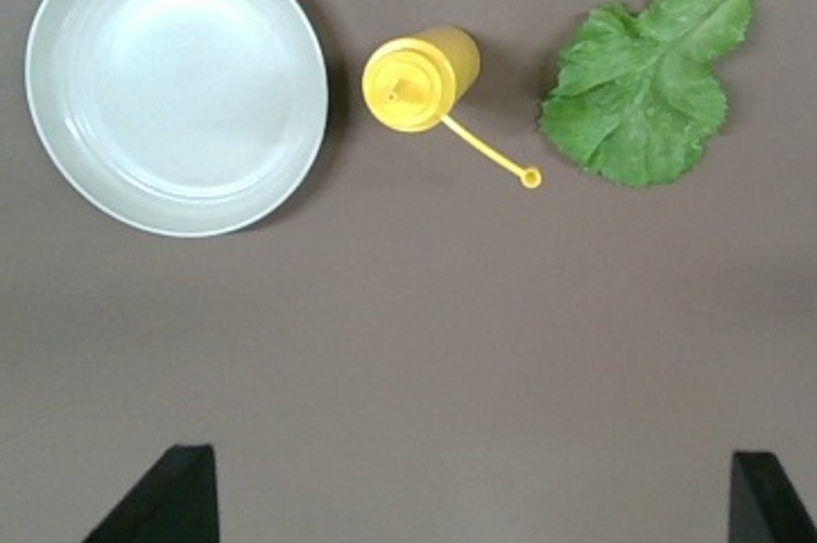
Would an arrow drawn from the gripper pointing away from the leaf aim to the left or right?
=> Left
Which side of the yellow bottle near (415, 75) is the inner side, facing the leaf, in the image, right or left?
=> Right
